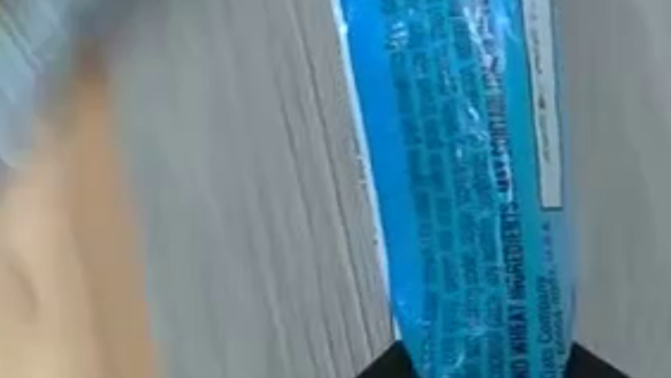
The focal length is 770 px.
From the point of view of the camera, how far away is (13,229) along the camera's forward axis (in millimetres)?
190

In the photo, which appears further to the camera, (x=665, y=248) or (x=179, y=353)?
(x=179, y=353)

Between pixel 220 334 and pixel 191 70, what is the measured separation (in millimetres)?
62

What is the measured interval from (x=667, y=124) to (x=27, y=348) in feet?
0.49

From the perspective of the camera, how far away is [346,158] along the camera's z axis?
0.566 feet

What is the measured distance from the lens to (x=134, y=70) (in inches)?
7.51

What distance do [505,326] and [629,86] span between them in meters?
0.10

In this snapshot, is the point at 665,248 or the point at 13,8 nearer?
the point at 665,248

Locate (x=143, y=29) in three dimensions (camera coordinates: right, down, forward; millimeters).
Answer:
(-45, -38, 193)

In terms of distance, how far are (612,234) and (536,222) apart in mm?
78

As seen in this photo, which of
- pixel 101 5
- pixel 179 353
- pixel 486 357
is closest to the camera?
pixel 486 357

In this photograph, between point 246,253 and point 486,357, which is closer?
point 486,357

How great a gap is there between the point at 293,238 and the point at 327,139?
24mm

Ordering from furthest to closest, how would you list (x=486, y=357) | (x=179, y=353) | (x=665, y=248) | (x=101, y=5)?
(x=101, y=5) > (x=179, y=353) > (x=665, y=248) > (x=486, y=357)

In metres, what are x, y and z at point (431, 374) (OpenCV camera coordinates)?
(0.011, 0.021, 0.084)

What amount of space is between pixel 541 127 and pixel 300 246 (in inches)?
3.64

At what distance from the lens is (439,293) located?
84 millimetres

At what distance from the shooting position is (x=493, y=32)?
0.276 feet

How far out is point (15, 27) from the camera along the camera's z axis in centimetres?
17.8

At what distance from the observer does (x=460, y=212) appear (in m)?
0.08

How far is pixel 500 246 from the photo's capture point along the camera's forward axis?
0.275 feet

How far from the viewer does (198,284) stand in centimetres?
17.5

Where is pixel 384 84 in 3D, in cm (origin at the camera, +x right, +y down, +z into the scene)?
(0.6, -1.1, 8.6)
